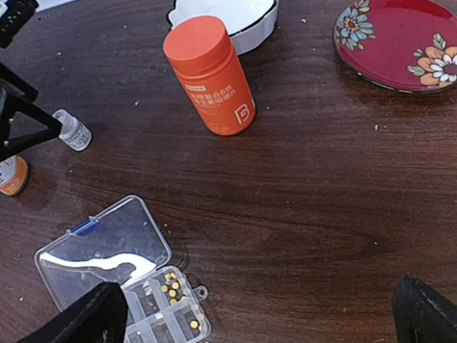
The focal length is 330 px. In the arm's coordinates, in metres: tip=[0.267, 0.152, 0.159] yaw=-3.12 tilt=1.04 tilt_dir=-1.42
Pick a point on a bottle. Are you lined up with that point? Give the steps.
Bottle: at (199, 49)
Where the gripper would land if it went straight down: (305, 317)
Error right in the picture ≈ -0.051 m
Error up in the picture ≈ 0.173 m
Picture right, in the arm's axes = (cos(yaw), sin(yaw)) = (cos(-3.12), sin(-3.12)) = (-1.000, -0.022)
Picture up, in the arm's axes = (-sin(yaw), cos(yaw)) = (0.022, -1.000)
Move = error right × picture right + error up × picture up = -0.051 × (-1.000, -0.022) + 0.173 × (0.022, -1.000) = (0.055, -0.172) m
Goal = tip + move = (0.267, 0.152) + (0.055, -0.172) = (0.322, -0.020) m
Distance to move = √(0.055² + (-0.172)²) = 0.181 m
Lined up (within 0.02 m)? 0.181 ≥ 0.02, so no
